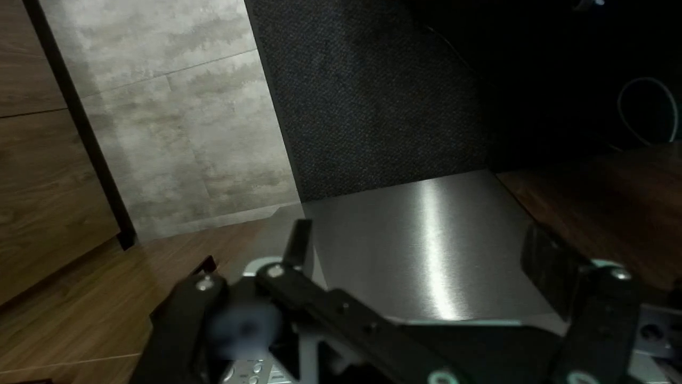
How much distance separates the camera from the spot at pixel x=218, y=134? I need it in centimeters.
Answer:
117.2
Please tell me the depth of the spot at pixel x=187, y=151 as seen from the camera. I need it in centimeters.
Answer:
120.2
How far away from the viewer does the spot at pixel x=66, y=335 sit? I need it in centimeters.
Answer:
72.3
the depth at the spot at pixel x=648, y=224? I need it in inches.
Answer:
23.8
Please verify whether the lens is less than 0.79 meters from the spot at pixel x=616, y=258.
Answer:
yes
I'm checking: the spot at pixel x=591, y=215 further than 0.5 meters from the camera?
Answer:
yes
